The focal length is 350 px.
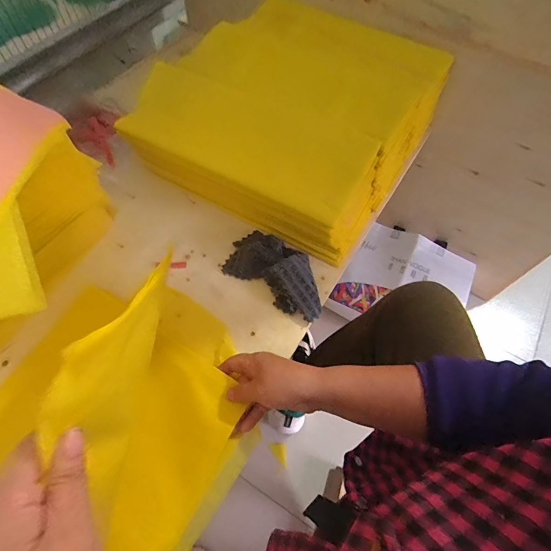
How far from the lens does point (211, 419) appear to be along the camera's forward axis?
1.341ft

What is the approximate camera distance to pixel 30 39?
592mm

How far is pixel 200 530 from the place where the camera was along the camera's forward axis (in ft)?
1.258

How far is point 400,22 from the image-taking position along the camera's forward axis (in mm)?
619

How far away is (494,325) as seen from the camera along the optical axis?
39.73 inches

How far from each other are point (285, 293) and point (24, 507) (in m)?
0.360

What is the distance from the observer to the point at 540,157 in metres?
0.665

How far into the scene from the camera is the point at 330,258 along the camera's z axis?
53.3 cm

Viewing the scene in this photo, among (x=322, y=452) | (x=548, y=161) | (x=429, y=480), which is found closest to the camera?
(x=429, y=480)

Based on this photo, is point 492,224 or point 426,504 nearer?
point 426,504

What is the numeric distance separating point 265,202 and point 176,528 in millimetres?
399

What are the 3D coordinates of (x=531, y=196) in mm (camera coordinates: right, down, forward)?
(538, -167, 731)

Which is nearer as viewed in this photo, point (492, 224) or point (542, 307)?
point (492, 224)

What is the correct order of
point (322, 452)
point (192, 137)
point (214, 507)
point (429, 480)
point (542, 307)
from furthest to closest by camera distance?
point (542, 307)
point (322, 452)
point (192, 137)
point (214, 507)
point (429, 480)

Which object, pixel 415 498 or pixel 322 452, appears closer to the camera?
pixel 415 498

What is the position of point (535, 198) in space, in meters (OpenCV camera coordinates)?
(0.546, -0.162, 0.729)

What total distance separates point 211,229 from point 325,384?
12.63 inches

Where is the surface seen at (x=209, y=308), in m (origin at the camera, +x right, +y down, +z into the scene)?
(-0.094, 0.047, 0.496)

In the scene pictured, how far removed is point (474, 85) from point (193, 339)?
784 millimetres

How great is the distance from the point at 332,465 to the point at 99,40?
3.433 feet

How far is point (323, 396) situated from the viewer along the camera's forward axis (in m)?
0.367

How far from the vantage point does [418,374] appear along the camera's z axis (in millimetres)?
352

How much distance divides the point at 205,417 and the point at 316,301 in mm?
208
